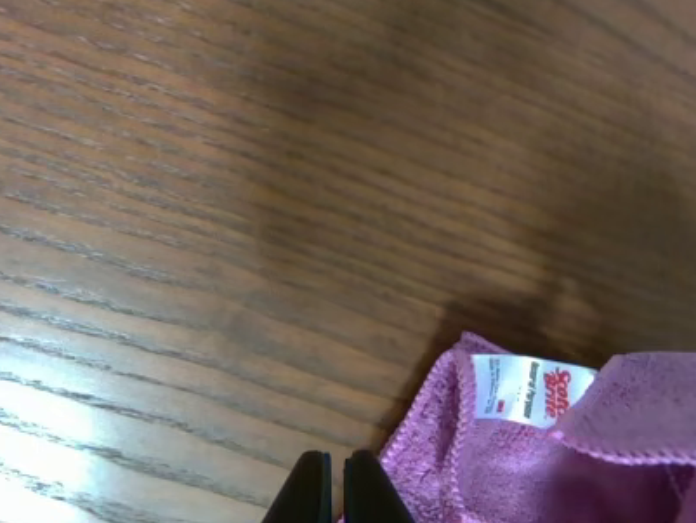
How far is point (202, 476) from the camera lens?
17.7 centimetres

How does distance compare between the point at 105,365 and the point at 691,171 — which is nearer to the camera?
the point at 105,365

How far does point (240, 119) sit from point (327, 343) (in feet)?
0.24

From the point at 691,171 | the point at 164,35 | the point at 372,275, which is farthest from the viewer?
the point at 691,171

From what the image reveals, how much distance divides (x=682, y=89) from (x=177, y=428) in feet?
0.67

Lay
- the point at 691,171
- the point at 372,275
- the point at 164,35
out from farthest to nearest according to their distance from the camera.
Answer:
the point at 691,171, the point at 372,275, the point at 164,35

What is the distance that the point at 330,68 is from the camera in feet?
0.56

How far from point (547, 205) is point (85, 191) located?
0.15 m

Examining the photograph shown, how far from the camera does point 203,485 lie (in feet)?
0.58

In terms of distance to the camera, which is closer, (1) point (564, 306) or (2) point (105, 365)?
(2) point (105, 365)

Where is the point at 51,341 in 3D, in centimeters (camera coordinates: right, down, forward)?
(-8.7, 2.3, 16.1)

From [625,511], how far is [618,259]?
85 millimetres

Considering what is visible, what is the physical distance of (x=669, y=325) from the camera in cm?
21.2

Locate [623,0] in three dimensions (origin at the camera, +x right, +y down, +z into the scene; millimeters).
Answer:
(91, -86, 190)

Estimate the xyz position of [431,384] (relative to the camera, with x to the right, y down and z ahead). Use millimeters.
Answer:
(26, 39, 180)

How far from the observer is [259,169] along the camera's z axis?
0.17 m

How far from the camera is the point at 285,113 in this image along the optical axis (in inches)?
6.63

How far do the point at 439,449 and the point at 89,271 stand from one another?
116 mm

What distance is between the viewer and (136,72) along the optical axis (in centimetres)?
15.7

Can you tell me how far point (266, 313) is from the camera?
0.17 m

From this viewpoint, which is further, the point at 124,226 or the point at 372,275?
the point at 372,275

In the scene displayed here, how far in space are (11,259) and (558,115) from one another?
0.574ft

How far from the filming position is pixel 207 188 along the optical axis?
16.6 centimetres
